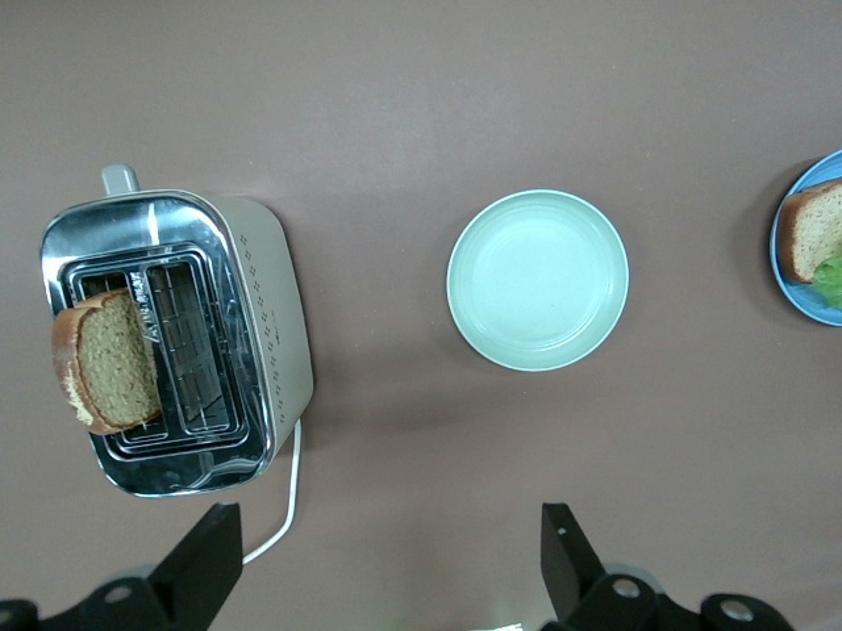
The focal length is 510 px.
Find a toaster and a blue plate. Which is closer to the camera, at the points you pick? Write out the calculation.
Toaster: pixel (203, 263), depth ≈ 39.1 cm
Blue plate: pixel (540, 266), depth ≈ 56.9 cm
Depths: 39.1 < 56.9
Closer to the camera: toaster
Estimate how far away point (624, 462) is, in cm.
61.9
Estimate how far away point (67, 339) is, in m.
0.35
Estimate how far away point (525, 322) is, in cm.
58.1
